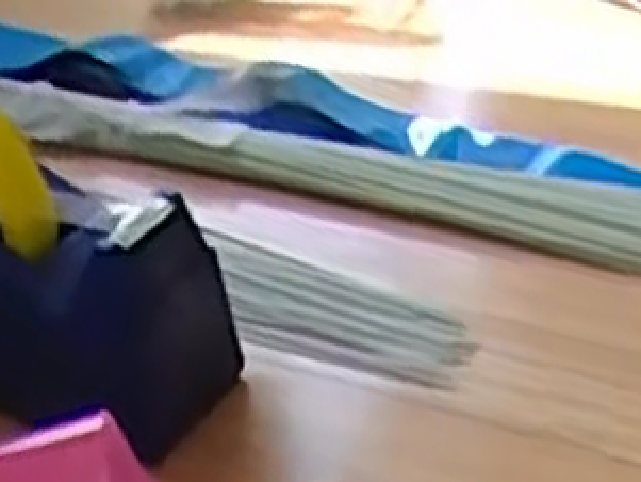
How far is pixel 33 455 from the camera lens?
0.522 metres

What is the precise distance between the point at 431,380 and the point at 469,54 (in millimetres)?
392

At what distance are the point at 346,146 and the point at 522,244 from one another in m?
0.116

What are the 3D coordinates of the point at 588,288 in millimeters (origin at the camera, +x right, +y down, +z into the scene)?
(119, 21, 682)

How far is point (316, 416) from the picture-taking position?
0.640 m

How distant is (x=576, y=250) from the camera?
70.2 cm

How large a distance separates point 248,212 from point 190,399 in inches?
6.15

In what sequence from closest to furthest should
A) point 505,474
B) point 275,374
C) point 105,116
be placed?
1. point 505,474
2. point 275,374
3. point 105,116

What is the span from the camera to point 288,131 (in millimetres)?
799

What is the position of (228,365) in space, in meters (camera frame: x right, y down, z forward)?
(-0.038, 0.052, 0.655)

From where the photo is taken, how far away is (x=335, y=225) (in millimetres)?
748

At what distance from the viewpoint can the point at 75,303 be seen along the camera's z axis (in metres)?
0.589

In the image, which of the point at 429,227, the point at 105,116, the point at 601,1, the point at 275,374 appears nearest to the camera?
the point at 275,374

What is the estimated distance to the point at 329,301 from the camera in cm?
69.9

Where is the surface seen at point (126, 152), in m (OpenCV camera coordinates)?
(-0.098, -0.045, 0.805)

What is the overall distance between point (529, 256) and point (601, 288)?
0.040 m

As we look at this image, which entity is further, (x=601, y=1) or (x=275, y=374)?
(x=601, y=1)

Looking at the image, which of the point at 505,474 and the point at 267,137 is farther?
the point at 267,137

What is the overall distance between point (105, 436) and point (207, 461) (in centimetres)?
9.9

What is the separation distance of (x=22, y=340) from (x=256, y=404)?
9.9 cm

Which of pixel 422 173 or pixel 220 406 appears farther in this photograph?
pixel 422 173

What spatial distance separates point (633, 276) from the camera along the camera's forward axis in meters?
0.683

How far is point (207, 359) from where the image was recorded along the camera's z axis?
2.090ft
